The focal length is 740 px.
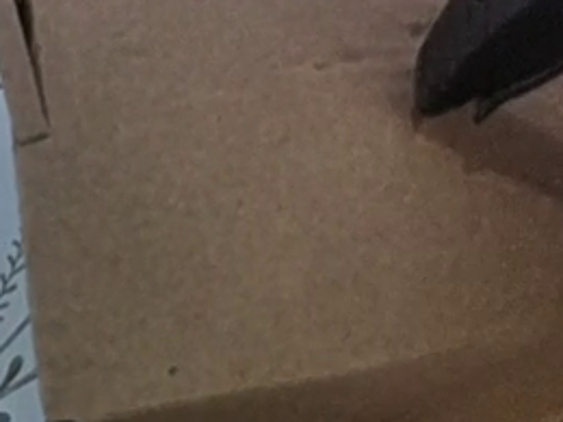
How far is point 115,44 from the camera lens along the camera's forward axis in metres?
0.094

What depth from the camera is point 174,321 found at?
0.250 ft

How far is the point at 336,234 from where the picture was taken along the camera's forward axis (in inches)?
3.32

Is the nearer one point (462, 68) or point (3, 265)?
point (462, 68)

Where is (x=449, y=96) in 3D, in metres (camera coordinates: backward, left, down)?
(-0.086, -0.020, -0.014)

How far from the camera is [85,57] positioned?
0.092 m

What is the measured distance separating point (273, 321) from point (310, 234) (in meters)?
0.011

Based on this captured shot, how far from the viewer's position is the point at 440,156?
0.300ft

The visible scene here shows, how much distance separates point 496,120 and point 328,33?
25mm

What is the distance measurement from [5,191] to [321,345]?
9.8 centimetres

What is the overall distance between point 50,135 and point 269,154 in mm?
26

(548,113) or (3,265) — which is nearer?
(548,113)

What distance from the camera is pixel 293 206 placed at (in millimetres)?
85

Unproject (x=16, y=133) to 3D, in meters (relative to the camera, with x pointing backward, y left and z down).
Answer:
(-0.085, 0.032, -0.010)

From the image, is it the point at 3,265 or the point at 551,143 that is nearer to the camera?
the point at 551,143

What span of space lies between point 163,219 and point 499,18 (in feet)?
0.141

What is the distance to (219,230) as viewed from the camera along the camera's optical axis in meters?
0.083

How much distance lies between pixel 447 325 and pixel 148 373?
3.3 centimetres

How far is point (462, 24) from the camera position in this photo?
0.278 feet

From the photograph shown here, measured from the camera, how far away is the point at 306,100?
9.3 cm

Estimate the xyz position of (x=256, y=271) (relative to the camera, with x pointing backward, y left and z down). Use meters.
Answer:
(-0.081, 0.003, 0.007)
